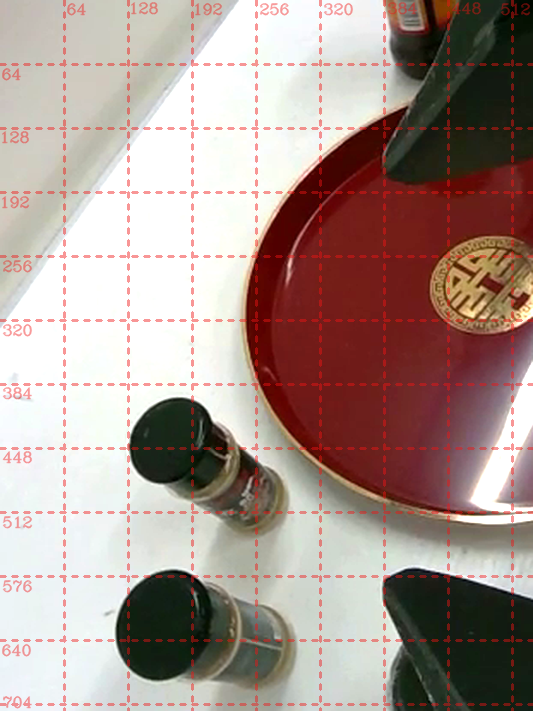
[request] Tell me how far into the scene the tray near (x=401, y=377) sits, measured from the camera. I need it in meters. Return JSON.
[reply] {"result_m": 0.387}
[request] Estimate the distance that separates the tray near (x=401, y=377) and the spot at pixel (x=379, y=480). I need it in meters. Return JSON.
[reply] {"result_m": 0.064}
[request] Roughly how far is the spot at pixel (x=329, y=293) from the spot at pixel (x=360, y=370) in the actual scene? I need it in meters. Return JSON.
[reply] {"result_m": 0.063}
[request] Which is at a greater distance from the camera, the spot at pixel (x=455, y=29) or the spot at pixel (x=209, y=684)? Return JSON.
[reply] {"result": "spot at pixel (x=209, y=684)"}
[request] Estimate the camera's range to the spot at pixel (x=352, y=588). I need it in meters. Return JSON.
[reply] {"result_m": 0.343}
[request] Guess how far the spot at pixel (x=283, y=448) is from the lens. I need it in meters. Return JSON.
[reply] {"result_m": 0.398}
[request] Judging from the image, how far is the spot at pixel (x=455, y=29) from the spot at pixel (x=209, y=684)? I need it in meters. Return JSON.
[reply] {"result_m": 0.338}
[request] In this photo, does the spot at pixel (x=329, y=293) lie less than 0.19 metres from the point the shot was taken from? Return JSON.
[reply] {"result": false}
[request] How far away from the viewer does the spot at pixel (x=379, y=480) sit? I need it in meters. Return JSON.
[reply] {"result_m": 0.358}
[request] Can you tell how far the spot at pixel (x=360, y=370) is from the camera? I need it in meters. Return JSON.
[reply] {"result_m": 0.399}
